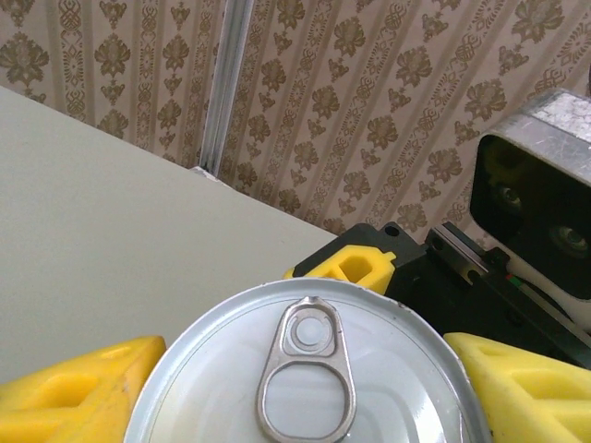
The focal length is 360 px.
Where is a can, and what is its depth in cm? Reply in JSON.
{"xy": [323, 360], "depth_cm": 7.7}
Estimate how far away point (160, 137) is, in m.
0.813
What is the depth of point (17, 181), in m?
0.248
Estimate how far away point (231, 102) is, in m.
0.902
